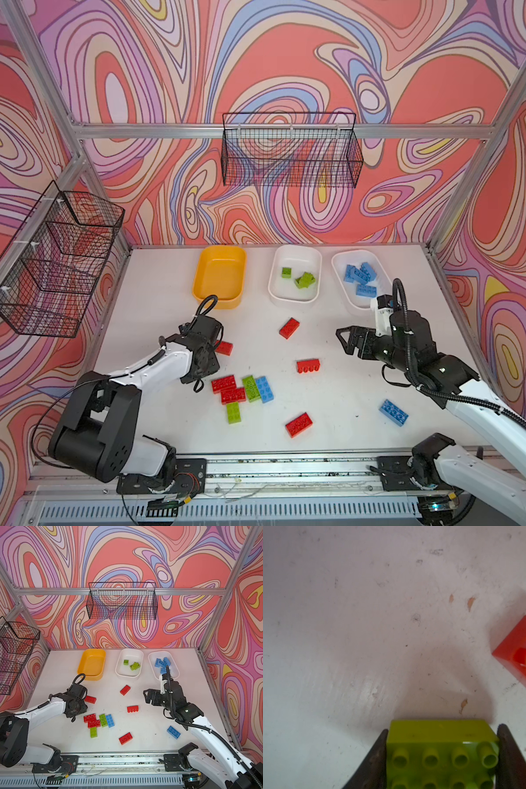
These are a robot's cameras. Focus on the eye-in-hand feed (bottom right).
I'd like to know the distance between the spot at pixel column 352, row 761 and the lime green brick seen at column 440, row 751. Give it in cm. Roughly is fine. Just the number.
7
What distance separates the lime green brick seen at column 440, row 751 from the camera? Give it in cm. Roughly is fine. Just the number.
8
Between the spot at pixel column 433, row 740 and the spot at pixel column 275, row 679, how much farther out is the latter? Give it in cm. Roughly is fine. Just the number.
4
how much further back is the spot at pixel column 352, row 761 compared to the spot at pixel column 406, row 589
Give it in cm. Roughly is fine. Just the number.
3
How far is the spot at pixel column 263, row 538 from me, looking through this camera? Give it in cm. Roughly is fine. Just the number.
10
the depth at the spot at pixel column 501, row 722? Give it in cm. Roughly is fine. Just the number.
9
